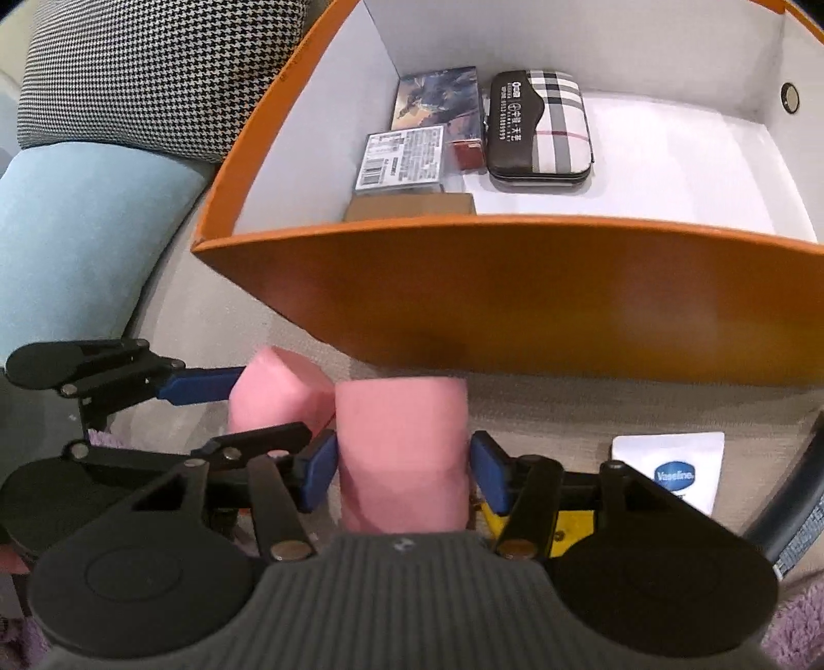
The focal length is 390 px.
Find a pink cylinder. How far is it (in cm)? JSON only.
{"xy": [401, 431], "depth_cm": 11.3}
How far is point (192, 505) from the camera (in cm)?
6.4
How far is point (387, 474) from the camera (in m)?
0.113
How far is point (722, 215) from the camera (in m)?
0.168
